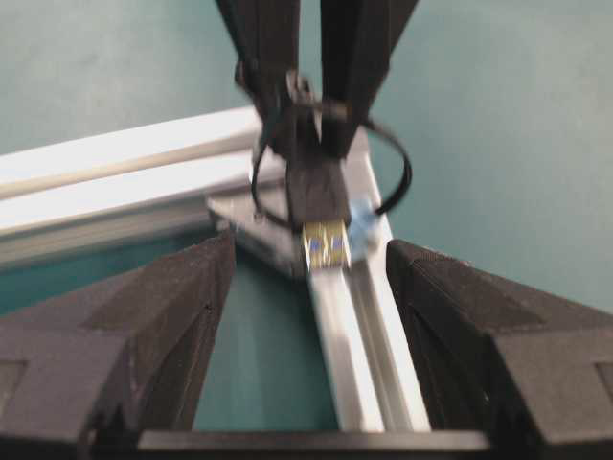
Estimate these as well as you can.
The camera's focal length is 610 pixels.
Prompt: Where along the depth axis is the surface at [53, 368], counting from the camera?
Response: 8.9 centimetres.

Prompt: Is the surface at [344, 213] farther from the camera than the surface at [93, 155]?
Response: No.

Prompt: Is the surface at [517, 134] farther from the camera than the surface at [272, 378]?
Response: Yes.

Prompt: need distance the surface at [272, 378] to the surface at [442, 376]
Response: 9.2 centimetres.

